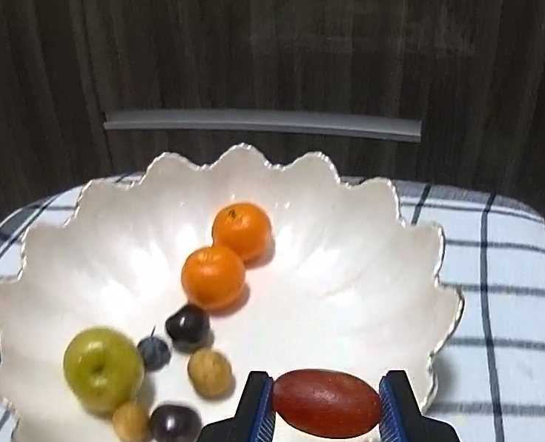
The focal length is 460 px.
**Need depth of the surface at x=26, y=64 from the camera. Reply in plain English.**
The surface at x=26, y=64 sits 788 mm from the camera.

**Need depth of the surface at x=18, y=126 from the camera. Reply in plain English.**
The surface at x=18, y=126 sits 879 mm from the camera.

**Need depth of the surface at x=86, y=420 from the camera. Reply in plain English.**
The surface at x=86, y=420 sits 225 mm from the camera.

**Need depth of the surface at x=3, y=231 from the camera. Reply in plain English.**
The surface at x=3, y=231 sits 407 mm from the camera.

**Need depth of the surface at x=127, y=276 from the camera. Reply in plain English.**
The surface at x=127, y=276 sits 331 mm from the camera.

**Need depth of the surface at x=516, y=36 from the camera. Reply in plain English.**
The surface at x=516, y=36 sits 566 mm from the camera.

